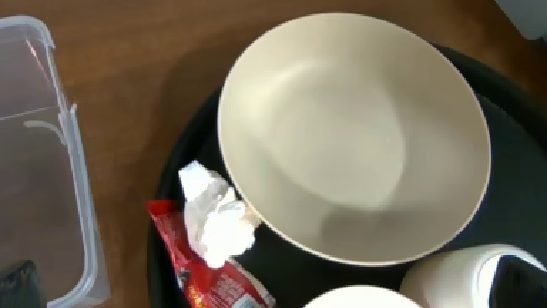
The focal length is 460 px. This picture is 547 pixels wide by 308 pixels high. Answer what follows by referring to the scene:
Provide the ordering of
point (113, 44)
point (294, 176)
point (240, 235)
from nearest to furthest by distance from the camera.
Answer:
point (240, 235) → point (294, 176) → point (113, 44)

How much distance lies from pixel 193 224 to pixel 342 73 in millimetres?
188

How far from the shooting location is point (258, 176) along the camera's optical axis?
13.55 inches

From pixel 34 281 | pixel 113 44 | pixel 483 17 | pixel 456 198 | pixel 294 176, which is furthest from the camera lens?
pixel 483 17

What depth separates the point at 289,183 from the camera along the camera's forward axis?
364mm

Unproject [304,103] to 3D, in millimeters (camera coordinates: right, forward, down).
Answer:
(26, 396, -44)

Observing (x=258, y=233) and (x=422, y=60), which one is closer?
(x=258, y=233)

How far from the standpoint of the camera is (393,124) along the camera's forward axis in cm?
39.7

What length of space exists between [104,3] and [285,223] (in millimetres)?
271

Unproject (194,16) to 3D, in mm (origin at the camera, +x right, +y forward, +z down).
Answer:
(-75, 428, -130)

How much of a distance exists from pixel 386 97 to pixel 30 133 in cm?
29.5

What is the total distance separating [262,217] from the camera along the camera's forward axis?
303 mm

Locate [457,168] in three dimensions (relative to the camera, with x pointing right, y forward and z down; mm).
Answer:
(140, 354, 11)

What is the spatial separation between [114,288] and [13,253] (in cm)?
7.6

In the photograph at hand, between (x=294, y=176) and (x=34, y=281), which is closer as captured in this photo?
(x=34, y=281)

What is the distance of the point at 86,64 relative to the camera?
1.295 ft

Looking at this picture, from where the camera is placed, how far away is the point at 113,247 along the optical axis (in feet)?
1.101

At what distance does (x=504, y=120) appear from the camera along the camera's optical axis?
415 mm

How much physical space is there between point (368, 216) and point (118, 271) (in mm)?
187

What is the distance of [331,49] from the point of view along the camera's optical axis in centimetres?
39.1

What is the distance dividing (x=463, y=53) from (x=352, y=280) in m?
0.250

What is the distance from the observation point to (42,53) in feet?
0.987

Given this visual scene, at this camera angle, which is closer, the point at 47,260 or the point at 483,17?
the point at 47,260
